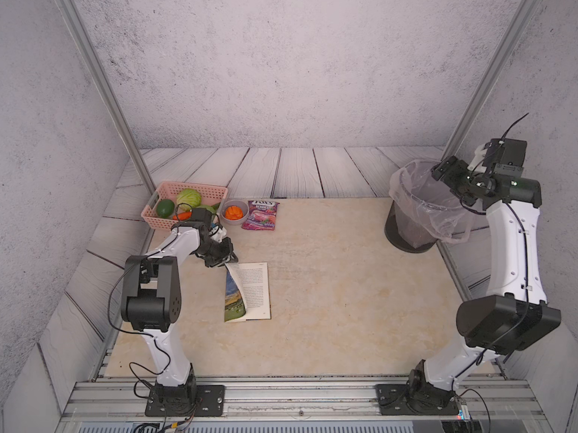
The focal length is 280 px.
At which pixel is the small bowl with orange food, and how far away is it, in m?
(230, 212), 1.101 m
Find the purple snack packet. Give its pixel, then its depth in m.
(261, 215), 1.147 m
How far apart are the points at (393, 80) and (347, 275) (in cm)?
65.8
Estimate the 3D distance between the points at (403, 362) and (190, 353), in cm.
62.3
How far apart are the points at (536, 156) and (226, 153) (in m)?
0.947
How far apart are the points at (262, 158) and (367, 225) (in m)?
0.501
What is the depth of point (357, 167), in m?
1.146
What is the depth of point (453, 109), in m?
0.966
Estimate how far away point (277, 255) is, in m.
1.051
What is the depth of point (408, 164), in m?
0.967
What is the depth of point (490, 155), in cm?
57.9
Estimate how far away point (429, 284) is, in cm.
97.2
